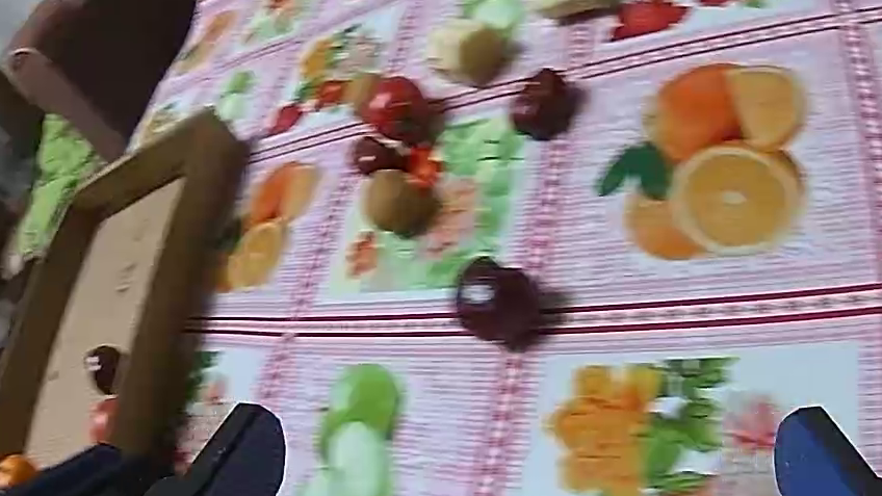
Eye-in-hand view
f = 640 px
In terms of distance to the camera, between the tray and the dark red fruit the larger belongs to the tray.
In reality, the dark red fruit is 3.0cm wide.
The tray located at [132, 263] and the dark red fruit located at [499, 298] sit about 32.6cm from each other.
